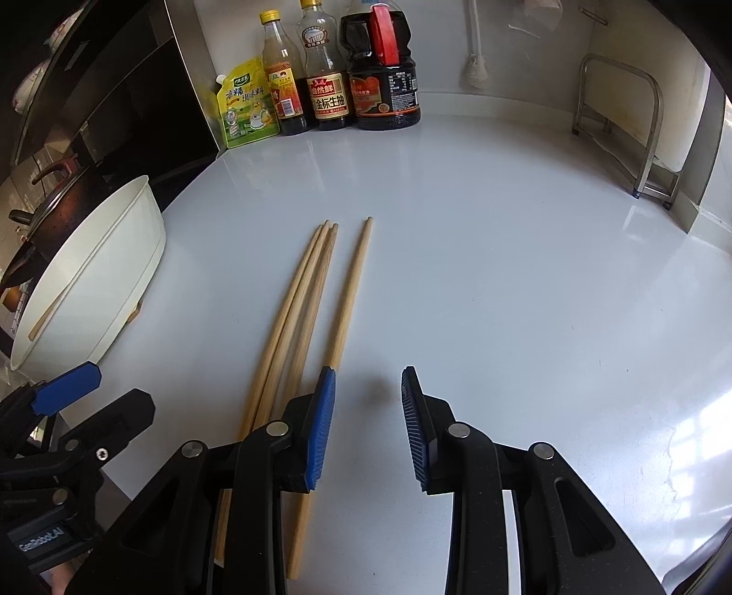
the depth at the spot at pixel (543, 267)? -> 16.4 cm.
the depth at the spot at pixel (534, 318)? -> 14.5 cm.
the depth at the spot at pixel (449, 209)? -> 21.1 cm.
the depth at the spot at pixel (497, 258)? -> 17.4 cm.
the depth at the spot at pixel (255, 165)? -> 34.5 cm.
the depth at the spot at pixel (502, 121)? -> 34.5 cm.
